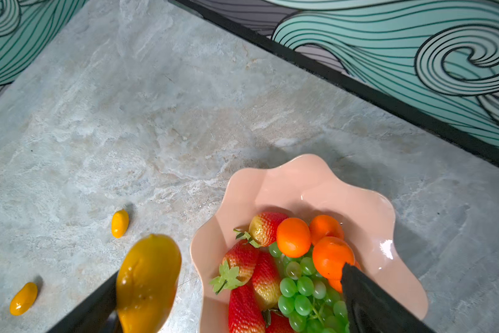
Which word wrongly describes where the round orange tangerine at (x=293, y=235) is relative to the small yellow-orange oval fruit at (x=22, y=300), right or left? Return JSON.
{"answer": "left"}
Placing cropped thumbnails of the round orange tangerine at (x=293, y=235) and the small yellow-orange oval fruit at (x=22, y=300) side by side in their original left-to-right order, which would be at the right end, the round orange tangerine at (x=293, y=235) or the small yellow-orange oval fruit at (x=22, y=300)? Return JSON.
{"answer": "the round orange tangerine"}
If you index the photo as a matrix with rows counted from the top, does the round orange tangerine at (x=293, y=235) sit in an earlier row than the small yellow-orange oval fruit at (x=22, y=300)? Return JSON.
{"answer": "yes"}
